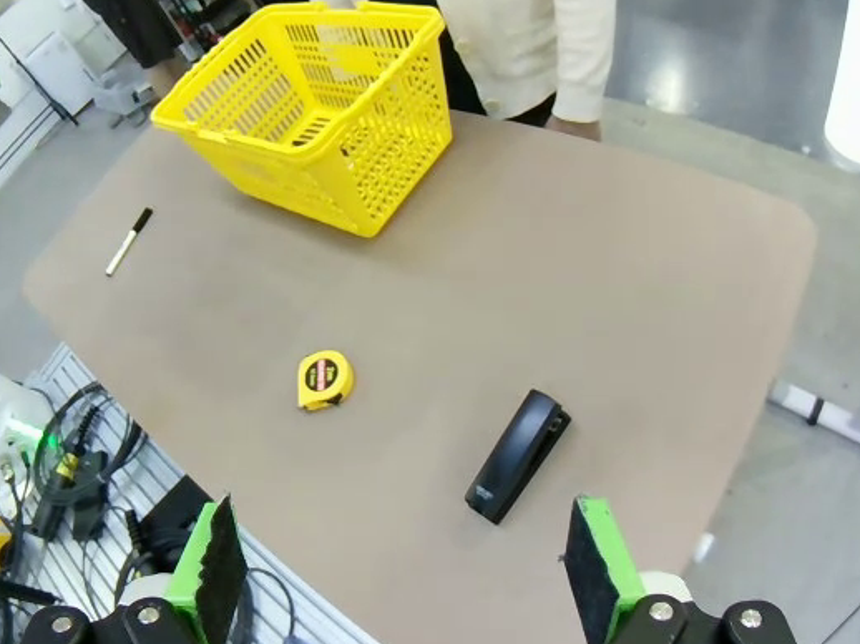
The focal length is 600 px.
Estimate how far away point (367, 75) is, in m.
0.784
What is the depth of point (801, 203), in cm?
153.5
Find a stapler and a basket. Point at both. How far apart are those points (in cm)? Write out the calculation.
Stapler: at (517, 455), depth ≈ 48.7 cm
Basket: at (364, 161), depth ≈ 63.5 cm
Gap in the image plane ≈ 31.5 cm
Depth gap = 63.5 - 48.7 = 14.8 cm
Total distance = √(gap in the image plane² + depth gap²) = √(31.5² + 14.8²) = 34.8 cm
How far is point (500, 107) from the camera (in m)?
0.900
